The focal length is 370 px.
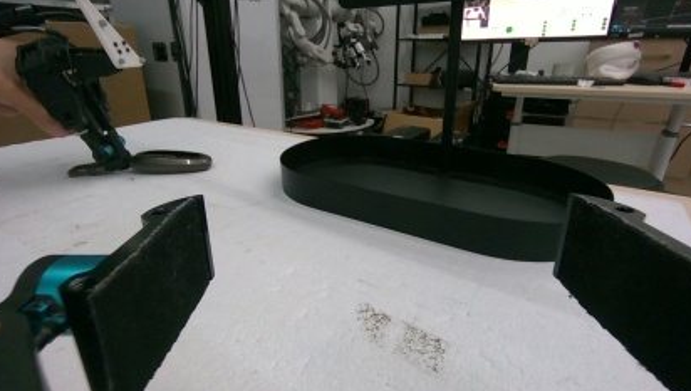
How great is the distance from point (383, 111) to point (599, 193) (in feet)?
10.937

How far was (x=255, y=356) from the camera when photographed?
0.556 ft

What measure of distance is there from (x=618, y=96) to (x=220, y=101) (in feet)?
4.680

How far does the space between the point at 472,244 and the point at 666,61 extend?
219.1 cm

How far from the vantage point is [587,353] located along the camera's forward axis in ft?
0.556

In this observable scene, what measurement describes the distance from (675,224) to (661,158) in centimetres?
163.2

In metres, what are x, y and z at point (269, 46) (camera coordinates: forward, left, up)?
(2.491, 0.524, 1.026)

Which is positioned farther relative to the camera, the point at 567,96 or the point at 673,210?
the point at 567,96

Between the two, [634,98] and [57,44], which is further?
[634,98]

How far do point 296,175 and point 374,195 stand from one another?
0.261ft

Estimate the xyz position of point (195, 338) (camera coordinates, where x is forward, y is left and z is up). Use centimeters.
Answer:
(18.0, 7.4, -7.1)

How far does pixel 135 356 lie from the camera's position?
2.41 inches

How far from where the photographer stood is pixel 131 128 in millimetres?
646

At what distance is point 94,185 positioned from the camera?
379 mm

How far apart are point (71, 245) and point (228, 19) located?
1.388m

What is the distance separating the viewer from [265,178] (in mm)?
397

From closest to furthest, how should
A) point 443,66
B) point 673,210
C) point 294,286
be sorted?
point 294,286
point 673,210
point 443,66

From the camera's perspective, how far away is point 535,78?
142.9 cm

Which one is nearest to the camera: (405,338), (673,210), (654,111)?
(405,338)

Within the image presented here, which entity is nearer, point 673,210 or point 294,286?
point 294,286

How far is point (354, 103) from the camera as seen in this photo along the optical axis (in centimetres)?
346.6

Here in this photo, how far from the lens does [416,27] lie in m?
3.127

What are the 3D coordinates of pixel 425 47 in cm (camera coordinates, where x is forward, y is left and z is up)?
(317.3, -69.5, 128.9)
